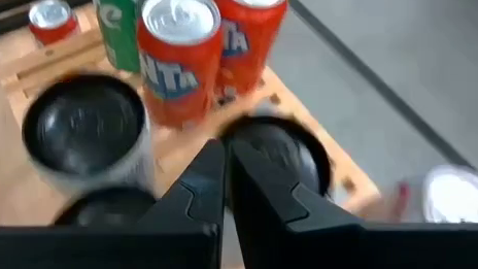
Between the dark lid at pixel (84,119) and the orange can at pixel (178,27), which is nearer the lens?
dark lid

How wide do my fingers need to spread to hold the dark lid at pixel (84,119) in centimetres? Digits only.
5.1

